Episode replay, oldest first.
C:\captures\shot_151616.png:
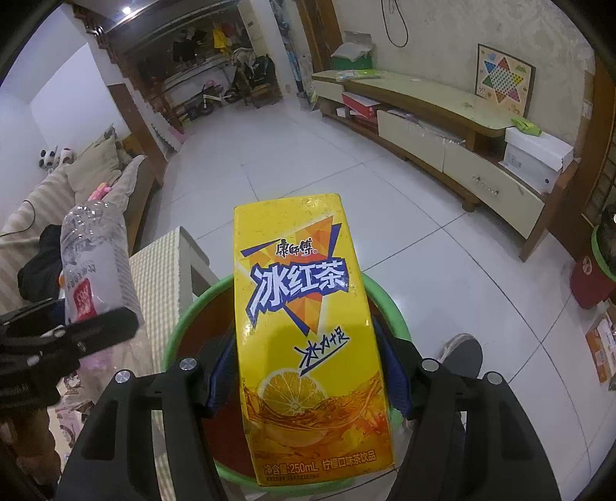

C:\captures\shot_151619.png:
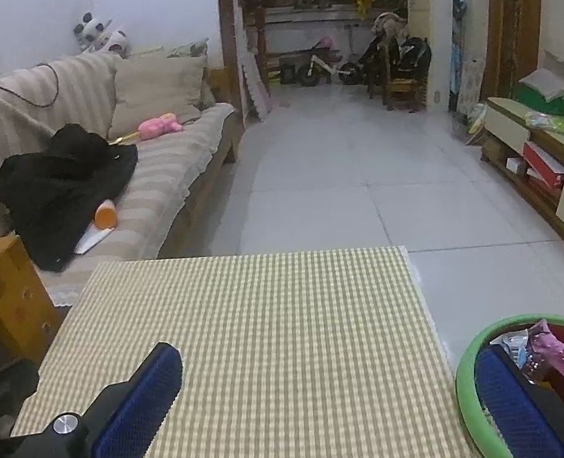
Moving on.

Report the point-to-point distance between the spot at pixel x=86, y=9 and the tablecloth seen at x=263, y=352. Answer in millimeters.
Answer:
A string stretched from the spot at pixel x=86, y=9 to the tablecloth seen at x=263, y=352 would measure 2315 mm.
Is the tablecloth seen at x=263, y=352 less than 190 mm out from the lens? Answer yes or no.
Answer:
no
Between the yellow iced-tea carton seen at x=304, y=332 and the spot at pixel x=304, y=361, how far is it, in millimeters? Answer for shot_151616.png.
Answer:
The distance from the spot at pixel x=304, y=361 to the yellow iced-tea carton seen at x=304, y=332 is 12 mm.
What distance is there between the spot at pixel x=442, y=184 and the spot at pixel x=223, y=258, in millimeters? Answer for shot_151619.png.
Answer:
The vector from the spot at pixel x=442, y=184 to the spot at pixel x=223, y=258 has a length of 1508 mm.
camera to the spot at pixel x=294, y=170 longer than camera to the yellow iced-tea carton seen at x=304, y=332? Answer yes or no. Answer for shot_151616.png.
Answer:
yes
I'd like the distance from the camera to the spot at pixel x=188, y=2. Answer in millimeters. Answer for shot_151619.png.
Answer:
The scene depth at the spot at pixel x=188, y=2 is 1830 mm.
